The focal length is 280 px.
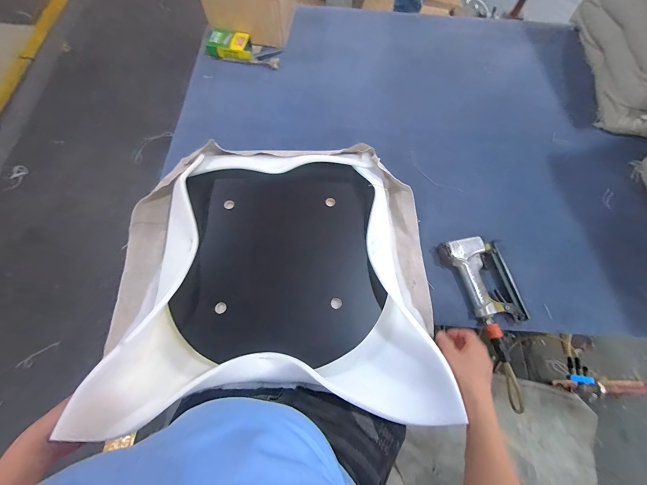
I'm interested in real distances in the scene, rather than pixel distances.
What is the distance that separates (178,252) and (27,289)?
55.66 inches

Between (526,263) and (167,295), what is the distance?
769 mm

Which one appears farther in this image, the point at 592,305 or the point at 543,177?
the point at 543,177

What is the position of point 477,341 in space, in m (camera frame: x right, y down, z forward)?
(0.284, 0.183, 0.525)

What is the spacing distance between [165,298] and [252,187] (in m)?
0.280

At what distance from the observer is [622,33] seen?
0.742m

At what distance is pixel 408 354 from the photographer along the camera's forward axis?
511 mm

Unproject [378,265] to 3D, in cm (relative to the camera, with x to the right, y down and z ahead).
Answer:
(10.9, 4.6, 56.8)

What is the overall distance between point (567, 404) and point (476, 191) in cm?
113.7

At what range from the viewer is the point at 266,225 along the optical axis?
61.1 cm

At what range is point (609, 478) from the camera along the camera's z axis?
1184mm

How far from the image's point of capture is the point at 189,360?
1.800ft

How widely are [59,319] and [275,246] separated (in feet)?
4.677

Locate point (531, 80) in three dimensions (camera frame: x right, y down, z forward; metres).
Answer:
(0.609, -0.475, 0.831)

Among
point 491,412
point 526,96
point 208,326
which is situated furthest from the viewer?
point 526,96

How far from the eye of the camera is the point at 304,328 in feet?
1.777

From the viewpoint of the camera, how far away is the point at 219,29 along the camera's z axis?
2.715 feet

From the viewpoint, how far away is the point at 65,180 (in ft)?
4.303

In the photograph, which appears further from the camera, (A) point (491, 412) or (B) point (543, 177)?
(B) point (543, 177)

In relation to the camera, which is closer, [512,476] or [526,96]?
[512,476]

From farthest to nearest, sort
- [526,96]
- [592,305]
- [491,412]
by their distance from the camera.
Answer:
[526,96] → [592,305] → [491,412]

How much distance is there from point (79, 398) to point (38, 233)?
1.397 metres

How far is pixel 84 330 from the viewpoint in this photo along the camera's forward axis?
134.8 cm
